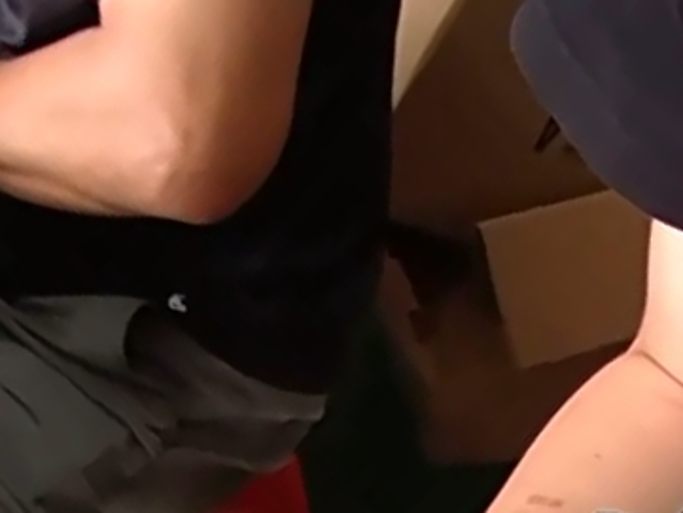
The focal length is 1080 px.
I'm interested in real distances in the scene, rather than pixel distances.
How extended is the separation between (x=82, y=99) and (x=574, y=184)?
94.9cm

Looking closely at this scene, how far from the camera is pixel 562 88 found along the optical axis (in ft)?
1.148

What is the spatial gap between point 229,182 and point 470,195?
0.789 metres

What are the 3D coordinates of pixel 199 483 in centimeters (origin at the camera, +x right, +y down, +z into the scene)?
(-9.4, 15.0, 71.2)

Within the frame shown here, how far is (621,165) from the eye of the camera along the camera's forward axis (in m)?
0.328

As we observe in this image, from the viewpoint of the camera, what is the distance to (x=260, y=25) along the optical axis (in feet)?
1.663

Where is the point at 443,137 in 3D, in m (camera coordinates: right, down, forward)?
(0.115, -0.135, 1.237)

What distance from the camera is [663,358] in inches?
15.28

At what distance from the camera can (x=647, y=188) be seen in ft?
1.046

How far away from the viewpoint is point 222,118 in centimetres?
50.2

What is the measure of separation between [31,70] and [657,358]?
33.4 centimetres

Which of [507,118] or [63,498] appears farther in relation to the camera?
[507,118]

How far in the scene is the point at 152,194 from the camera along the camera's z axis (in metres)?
0.503

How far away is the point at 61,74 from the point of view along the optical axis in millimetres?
516

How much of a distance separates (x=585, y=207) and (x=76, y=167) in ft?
2.759

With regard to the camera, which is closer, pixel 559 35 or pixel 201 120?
pixel 559 35

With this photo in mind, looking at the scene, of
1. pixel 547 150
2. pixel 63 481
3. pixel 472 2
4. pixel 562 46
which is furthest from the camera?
pixel 547 150

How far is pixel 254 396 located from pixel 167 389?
0.069m

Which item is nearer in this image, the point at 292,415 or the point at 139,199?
the point at 139,199

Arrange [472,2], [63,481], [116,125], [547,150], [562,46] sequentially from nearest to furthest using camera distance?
[562,46] < [116,125] < [63,481] < [472,2] < [547,150]

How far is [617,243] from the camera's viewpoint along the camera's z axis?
1249mm

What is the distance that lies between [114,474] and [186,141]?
258 millimetres

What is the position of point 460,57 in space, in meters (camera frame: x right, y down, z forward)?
(0.133, -0.222, 1.228)
